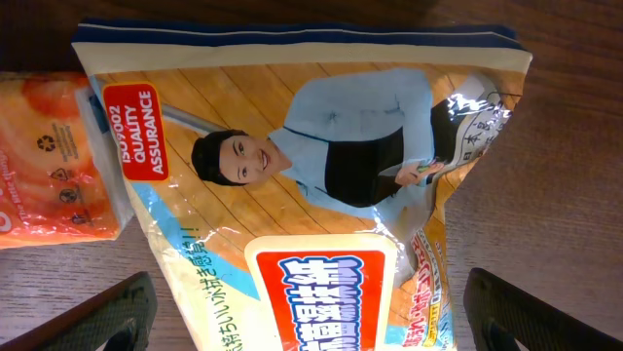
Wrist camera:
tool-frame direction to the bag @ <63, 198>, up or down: up
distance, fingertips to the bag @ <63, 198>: 3.2 inches
